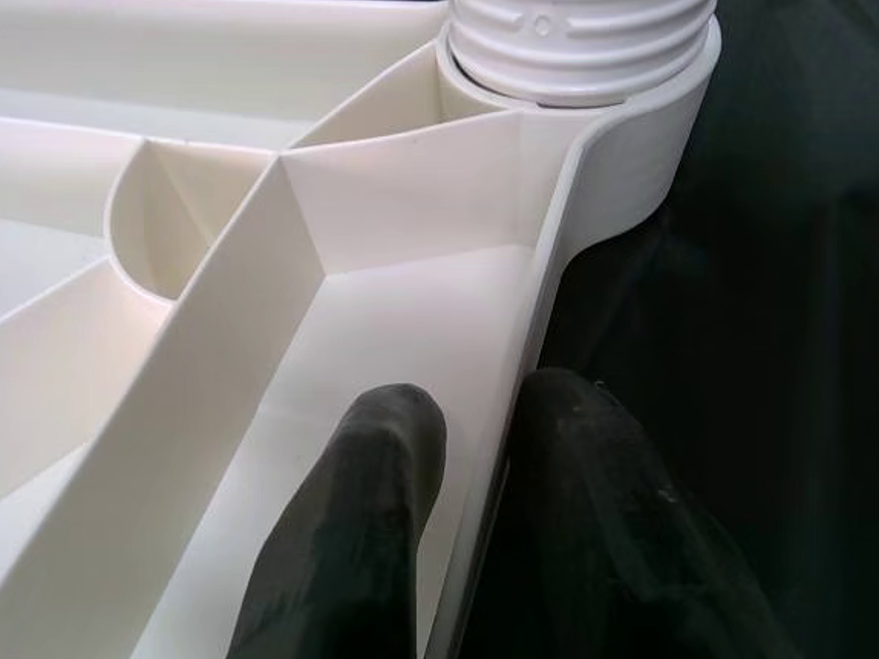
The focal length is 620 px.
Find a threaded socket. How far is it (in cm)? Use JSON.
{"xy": [582, 36], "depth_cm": 10.7}
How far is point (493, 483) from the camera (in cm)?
8.3
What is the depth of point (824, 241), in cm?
13.4
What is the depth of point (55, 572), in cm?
8.9
